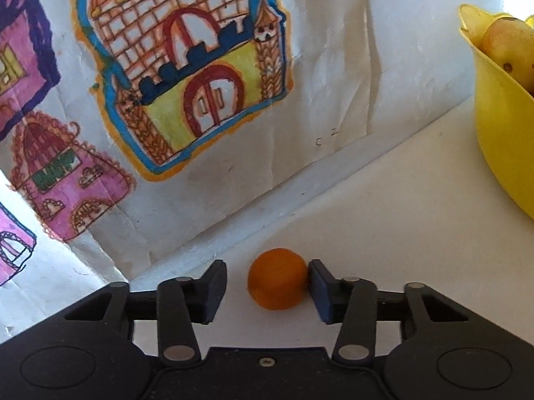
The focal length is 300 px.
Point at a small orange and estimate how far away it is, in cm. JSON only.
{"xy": [278, 276], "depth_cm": 14.7}
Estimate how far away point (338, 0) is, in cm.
11.7
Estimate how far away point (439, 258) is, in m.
0.154
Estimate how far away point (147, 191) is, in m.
0.127
